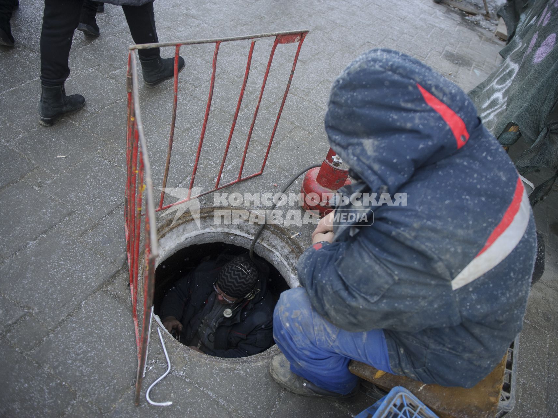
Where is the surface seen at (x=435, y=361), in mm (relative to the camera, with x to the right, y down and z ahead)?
(674, 658, 1563)

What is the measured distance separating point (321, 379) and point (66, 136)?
2776mm

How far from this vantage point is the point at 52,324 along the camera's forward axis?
2.07 meters

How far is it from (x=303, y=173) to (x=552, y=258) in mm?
2372

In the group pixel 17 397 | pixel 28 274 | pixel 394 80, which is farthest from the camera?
pixel 28 274

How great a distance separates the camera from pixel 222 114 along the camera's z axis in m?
3.65

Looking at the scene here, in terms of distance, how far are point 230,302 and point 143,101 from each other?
214 cm

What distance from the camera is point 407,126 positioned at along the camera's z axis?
48.4 inches

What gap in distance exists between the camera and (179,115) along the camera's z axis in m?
3.51

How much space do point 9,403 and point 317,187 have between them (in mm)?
2221

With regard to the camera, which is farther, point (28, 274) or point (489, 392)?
point (28, 274)

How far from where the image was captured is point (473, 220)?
4.16 ft

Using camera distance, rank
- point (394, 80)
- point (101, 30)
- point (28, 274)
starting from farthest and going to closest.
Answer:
point (101, 30), point (28, 274), point (394, 80)

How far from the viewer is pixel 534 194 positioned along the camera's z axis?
10.8 ft

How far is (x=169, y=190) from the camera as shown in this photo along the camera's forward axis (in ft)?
9.39

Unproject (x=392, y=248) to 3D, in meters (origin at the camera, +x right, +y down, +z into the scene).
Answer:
(0.41, 0.14, 1.33)

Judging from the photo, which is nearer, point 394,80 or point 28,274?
point 394,80

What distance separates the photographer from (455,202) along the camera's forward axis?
49.9 inches

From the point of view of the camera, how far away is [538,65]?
11.3 ft

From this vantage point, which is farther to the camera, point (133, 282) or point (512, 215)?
point (133, 282)

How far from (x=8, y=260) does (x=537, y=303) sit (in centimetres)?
380

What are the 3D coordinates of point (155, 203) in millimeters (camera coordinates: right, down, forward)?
(-926, -40, 2723)

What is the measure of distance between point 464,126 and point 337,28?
5092mm
